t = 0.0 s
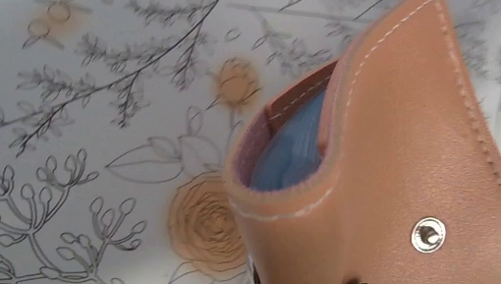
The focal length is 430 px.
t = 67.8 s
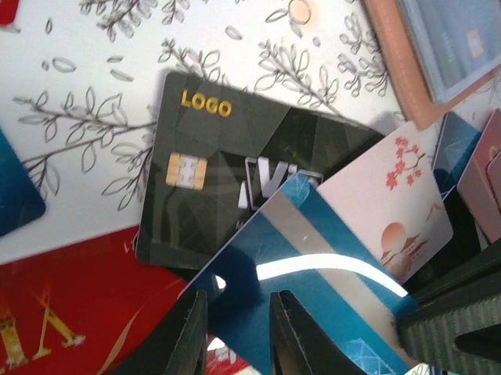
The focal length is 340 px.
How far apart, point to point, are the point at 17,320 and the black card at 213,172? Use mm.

62 mm or so.

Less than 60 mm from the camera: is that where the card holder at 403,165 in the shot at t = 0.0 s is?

No

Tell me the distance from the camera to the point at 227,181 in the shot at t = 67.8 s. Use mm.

It's 102 mm away.

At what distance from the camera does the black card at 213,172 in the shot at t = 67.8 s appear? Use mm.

That's 100 mm.

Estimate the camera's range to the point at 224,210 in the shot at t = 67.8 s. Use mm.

The point at 224,210 in the shot at t = 67.8 s sits about 101 mm away.

